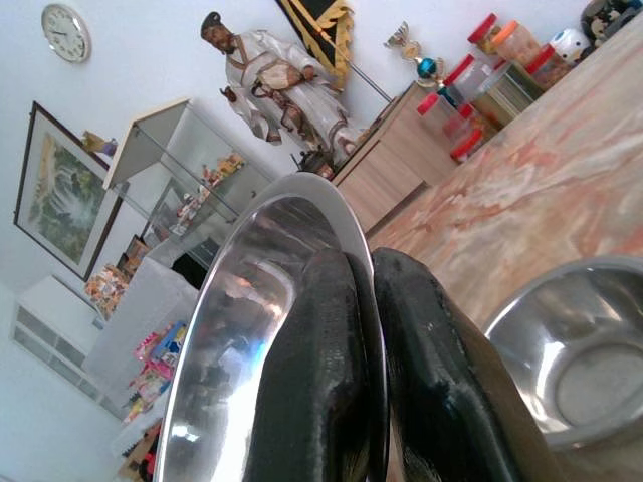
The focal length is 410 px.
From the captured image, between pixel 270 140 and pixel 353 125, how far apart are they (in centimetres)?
29.6

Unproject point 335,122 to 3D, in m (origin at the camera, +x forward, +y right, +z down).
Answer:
(1.345, 0.049, -0.385)

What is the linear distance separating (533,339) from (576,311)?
3.0cm

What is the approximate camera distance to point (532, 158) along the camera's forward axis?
52.9cm

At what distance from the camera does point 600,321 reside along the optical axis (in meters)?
0.219

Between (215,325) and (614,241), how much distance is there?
286mm

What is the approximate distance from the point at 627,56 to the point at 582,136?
0.159 meters

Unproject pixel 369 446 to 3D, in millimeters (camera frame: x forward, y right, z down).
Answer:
(66, 8, 34)

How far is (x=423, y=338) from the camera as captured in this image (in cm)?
6.3

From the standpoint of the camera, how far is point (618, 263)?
0.210m

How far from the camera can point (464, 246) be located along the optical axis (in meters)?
0.509

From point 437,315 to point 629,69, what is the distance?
584mm

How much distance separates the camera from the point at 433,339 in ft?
0.206

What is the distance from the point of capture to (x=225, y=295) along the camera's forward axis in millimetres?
209

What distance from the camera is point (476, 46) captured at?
1.284 meters

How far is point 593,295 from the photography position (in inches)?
8.73

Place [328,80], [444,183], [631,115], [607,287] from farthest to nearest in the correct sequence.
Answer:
[328,80]
[444,183]
[631,115]
[607,287]

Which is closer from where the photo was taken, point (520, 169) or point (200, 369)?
point (200, 369)

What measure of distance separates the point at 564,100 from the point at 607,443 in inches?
21.23

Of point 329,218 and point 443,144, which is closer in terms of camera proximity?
point 329,218

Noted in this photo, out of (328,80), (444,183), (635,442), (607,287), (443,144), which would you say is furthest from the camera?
(328,80)

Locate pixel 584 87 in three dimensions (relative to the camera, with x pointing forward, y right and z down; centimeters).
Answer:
(55.5, 36.6, -20.8)
